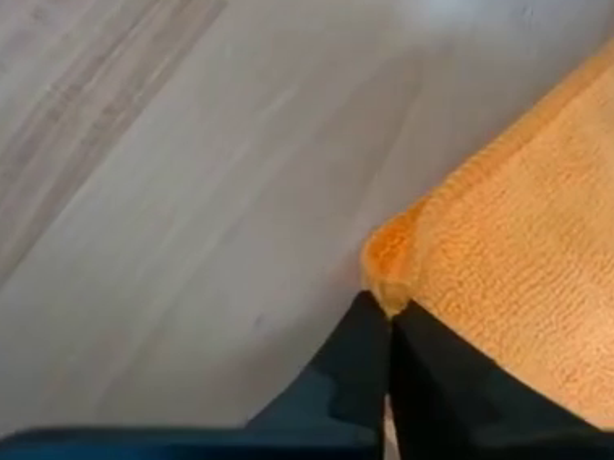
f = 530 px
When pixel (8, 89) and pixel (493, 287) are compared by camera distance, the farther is pixel (493, 287).
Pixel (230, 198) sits 11.0 cm from the camera.
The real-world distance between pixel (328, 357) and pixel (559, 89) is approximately 11.2 cm.
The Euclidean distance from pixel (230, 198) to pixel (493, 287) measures 6.8 cm.
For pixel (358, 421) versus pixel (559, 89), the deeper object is pixel (559, 89).
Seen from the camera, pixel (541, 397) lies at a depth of 6.5 cm.
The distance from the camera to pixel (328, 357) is 7.7 cm.
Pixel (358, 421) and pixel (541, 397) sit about 2.5 cm from each other.
